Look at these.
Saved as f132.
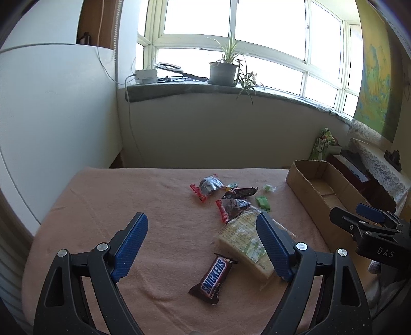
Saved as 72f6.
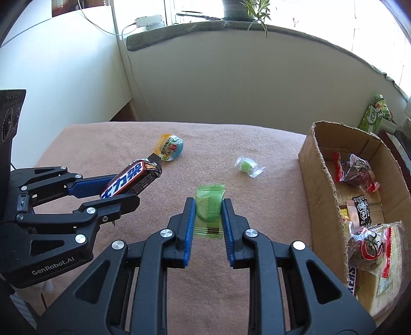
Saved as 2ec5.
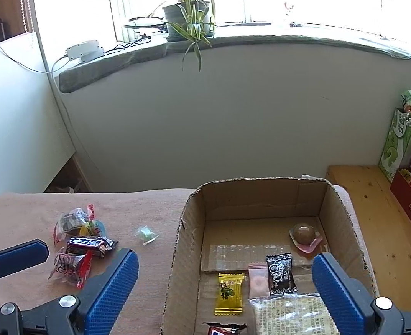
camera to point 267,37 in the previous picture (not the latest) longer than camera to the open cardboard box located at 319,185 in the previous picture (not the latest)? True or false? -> True.
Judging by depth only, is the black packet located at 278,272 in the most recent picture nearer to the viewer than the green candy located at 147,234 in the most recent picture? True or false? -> True.
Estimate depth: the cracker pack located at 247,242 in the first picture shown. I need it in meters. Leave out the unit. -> 0.212
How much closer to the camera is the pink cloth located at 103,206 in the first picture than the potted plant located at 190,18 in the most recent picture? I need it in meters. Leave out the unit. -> 0.169
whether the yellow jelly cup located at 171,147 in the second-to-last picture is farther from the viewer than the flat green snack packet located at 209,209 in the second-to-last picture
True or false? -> True.
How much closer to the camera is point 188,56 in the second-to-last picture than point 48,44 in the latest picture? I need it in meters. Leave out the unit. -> 0.139
